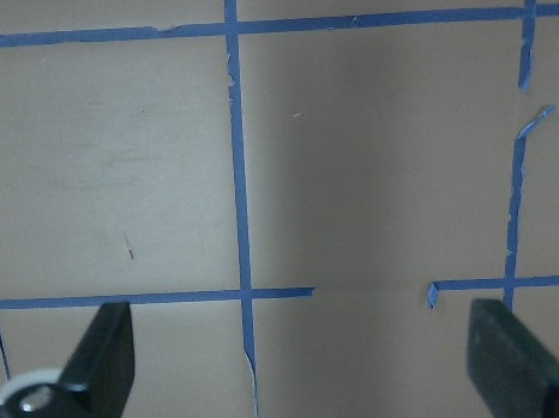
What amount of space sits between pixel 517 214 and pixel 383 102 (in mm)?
158

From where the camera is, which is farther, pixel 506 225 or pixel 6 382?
pixel 6 382

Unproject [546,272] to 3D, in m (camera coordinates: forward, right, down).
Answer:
(0.518, 0.240, 0.057)

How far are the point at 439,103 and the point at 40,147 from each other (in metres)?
0.340

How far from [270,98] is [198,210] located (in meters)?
0.116

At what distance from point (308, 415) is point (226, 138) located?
0.932 ft

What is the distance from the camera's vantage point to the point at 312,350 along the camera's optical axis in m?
0.537

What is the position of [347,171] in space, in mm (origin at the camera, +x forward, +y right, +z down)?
(484, 58, -32)

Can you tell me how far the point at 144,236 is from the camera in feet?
1.632

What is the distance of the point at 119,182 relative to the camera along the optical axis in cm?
48.2

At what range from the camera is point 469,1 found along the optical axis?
17.47 inches

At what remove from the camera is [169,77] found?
45.5cm

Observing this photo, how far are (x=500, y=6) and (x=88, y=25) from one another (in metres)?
0.332

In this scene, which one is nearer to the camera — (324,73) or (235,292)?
(324,73)

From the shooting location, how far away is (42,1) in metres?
0.434

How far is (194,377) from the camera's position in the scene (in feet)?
1.783

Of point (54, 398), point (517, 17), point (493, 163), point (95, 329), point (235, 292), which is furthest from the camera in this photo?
point (235, 292)

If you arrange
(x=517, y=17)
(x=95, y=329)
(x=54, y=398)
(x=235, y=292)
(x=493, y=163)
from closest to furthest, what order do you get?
(x=54, y=398) → (x=95, y=329) → (x=517, y=17) → (x=493, y=163) → (x=235, y=292)

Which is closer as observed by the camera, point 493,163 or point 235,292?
point 493,163

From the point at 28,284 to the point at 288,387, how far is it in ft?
0.859

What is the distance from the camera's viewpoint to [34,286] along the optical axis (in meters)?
0.510

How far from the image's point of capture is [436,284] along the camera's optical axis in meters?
0.519

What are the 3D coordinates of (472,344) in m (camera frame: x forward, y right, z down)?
(0.147, 0.049, 0.034)
